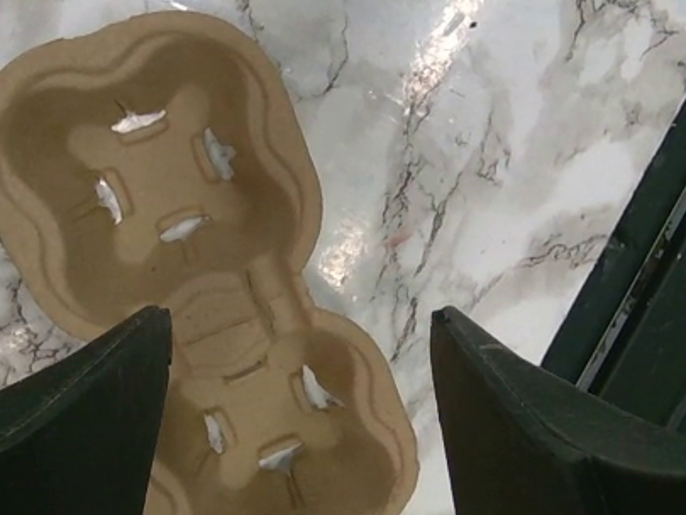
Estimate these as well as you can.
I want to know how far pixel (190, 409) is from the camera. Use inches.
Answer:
Around 10.9 inches.
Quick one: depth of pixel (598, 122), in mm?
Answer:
Somewhere near 295 millimeters.
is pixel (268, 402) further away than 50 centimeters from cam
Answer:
No
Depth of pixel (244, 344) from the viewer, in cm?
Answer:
About 23.7 centimeters from the camera.
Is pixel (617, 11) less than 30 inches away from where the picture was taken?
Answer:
Yes
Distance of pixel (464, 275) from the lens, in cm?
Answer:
Estimated at 29.7 centimeters.
